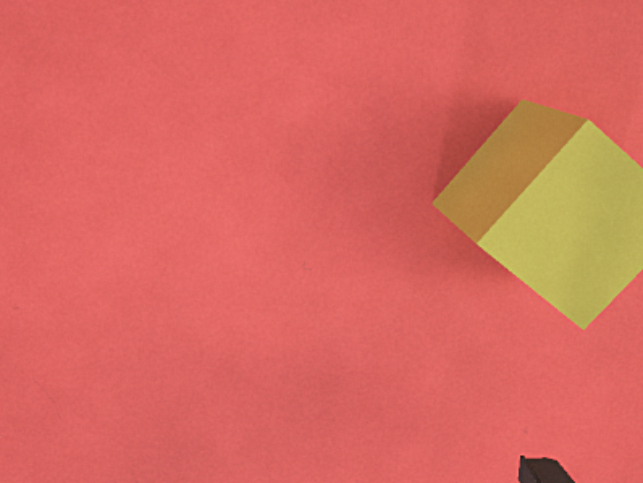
Along the camera's viewing axis, point x=375, y=210 is 130 millimeters out.
Of the block at x=563, y=209 and point x=312, y=365, the one in front from the camera's view is the block at x=563, y=209.
In terms of distance to the camera, between point x=378, y=361 and point x=133, y=115 the larger belongs to point x=378, y=361.
From the block at x=563, y=209 to point x=312, y=365 it is 53 millimeters.
The depth at point x=21, y=110 is 116 millimeters.
Along the camera's viewing axis, point x=244, y=131 is 122 millimeters out.
